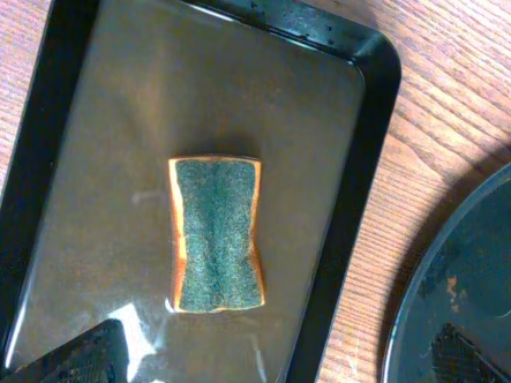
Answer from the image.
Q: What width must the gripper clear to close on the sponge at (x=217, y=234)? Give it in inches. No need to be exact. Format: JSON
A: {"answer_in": 2}
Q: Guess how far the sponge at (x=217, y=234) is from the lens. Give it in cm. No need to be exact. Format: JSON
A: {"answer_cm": 22}
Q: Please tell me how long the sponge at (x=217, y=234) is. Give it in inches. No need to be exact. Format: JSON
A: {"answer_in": 4}
